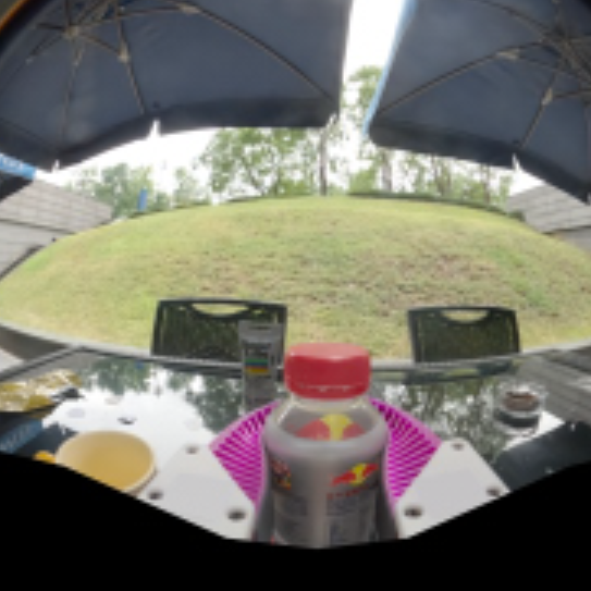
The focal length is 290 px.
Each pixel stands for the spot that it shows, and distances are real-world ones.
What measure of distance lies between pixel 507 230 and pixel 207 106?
5.235 metres

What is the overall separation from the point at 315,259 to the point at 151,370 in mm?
3386

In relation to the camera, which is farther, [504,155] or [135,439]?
[504,155]

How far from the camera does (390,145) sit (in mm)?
1613

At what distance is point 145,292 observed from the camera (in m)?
3.358

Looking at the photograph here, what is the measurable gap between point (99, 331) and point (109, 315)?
1.017 feet

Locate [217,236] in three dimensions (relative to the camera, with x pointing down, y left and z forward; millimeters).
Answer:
(-919, 1247, 4340)

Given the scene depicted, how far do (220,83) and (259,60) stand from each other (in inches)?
12.12

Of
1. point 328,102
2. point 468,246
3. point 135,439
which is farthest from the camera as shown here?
point 468,246

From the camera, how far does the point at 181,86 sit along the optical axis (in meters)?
1.343

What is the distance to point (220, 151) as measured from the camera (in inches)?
149.74

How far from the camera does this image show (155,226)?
443.3cm

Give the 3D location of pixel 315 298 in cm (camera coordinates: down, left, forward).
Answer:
(3.6, -22.0, 323.9)

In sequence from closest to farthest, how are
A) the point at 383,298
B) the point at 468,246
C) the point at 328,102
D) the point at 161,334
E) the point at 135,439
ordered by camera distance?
the point at 135,439
the point at 161,334
the point at 328,102
the point at 383,298
the point at 468,246

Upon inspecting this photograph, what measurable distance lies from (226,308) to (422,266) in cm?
342.0

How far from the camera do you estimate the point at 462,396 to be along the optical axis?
0.456m

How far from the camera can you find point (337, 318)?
2978 millimetres

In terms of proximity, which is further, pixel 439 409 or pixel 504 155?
pixel 504 155

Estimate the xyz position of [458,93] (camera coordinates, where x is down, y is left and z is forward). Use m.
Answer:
(-1.291, -1.006, 1.229)

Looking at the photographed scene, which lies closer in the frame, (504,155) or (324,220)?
(504,155)

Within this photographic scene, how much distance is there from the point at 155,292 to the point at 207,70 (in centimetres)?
279.5

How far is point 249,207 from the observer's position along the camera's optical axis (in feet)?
14.373

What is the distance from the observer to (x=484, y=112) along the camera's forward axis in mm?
1296
